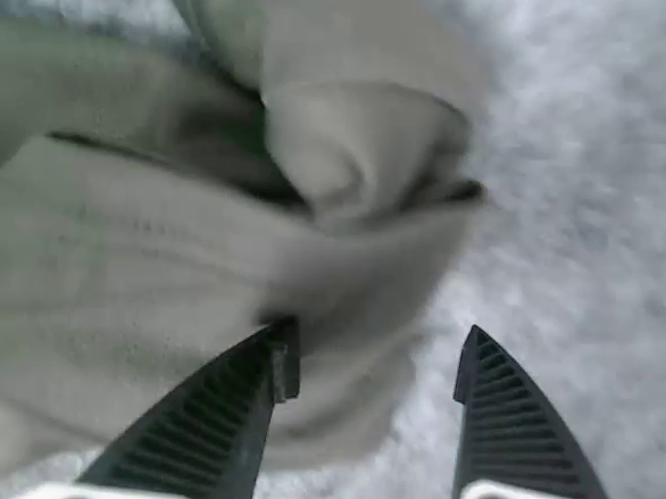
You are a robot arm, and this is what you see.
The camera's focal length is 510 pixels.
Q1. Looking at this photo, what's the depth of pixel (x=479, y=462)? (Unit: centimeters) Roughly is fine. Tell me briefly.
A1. The range from the camera to pixel (x=479, y=462) is 9 cm.

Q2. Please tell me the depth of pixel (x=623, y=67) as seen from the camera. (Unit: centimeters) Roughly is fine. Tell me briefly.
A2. The distance from the camera to pixel (x=623, y=67) is 14 cm.

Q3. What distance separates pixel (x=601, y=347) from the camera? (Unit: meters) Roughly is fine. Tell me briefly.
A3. Along the camera's viewing axis, pixel (x=601, y=347) is 0.17 m out.

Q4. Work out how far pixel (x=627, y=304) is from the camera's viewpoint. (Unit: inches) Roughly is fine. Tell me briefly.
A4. Relative to the camera, pixel (x=627, y=304) sits at a depth of 7 in.

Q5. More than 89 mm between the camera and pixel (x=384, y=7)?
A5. yes

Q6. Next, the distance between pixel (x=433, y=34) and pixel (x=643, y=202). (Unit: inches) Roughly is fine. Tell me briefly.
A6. The distance of pixel (x=433, y=34) from pixel (x=643, y=202) is about 3 in.

